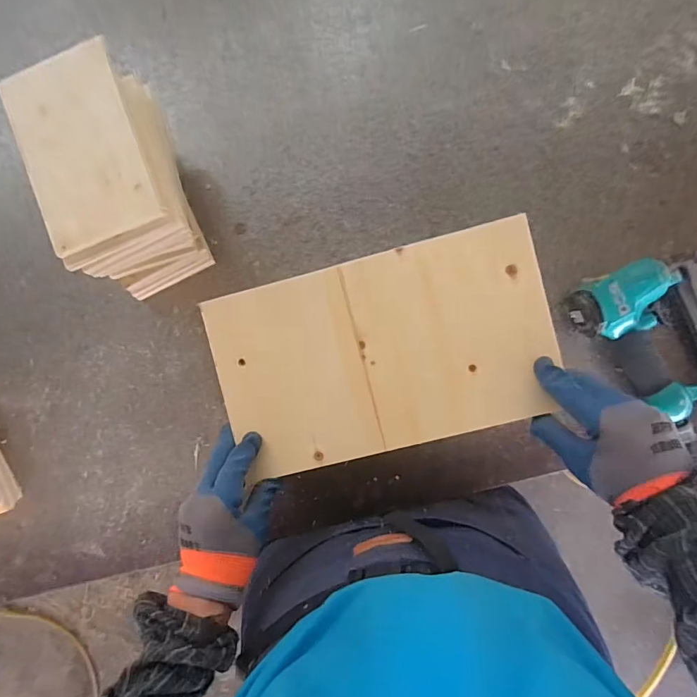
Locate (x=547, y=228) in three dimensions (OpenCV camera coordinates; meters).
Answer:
(0.250, -0.145, 0.616)

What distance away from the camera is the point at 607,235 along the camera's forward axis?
2.000ft

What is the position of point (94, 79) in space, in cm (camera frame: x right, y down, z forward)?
(-24.9, -25.4, 45.4)

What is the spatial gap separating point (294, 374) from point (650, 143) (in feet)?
1.74

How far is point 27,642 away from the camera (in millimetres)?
1285

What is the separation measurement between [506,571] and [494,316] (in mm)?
252

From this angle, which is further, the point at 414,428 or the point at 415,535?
the point at 414,428

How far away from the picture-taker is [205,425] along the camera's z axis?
1.940ft

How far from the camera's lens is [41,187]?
449 millimetres

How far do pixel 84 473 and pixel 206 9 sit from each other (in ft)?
2.17

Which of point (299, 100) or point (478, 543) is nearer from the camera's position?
point (478, 543)

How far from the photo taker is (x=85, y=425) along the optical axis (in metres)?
0.59

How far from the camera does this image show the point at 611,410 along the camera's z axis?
402 mm

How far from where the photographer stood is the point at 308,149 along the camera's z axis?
63.2cm

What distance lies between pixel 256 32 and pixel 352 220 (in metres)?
0.29

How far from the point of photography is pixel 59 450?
0.59 m

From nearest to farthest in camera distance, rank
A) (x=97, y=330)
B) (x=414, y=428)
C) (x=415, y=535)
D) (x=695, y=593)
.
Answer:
(x=695, y=593) → (x=415, y=535) → (x=414, y=428) → (x=97, y=330)

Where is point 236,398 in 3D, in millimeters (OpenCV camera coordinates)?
(-123, 58, 470)

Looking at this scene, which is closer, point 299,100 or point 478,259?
point 478,259

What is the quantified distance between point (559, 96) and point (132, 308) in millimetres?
617

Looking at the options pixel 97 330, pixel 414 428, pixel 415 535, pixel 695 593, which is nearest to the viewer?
pixel 695 593

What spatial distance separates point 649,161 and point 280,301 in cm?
49.7

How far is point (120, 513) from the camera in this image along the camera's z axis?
57.6 cm
